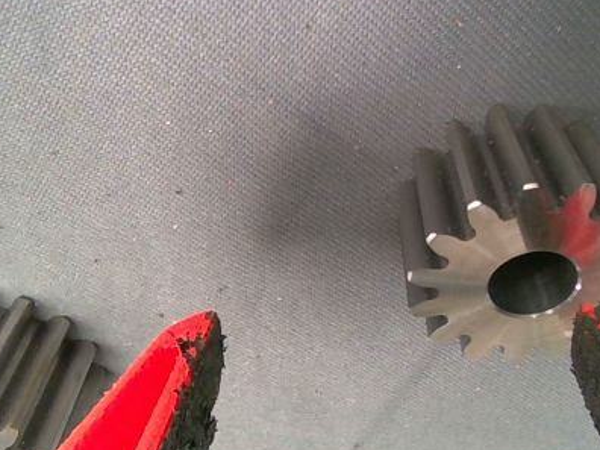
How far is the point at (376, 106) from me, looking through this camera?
The point at (376, 106) sits about 10.2 centimeters away.
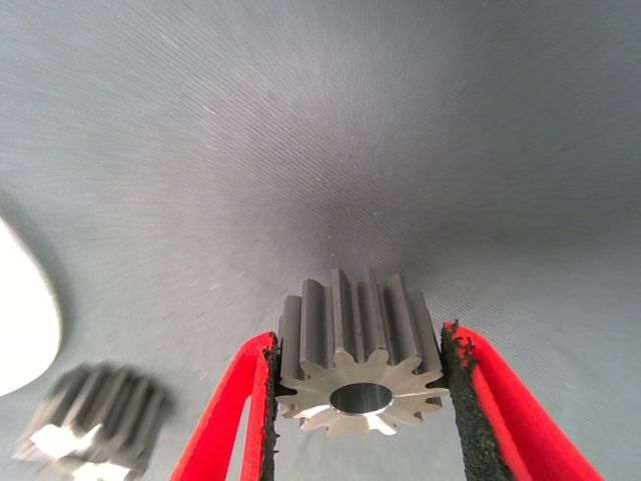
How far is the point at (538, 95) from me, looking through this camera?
The point at (538, 95) sits about 10.3 centimeters away.
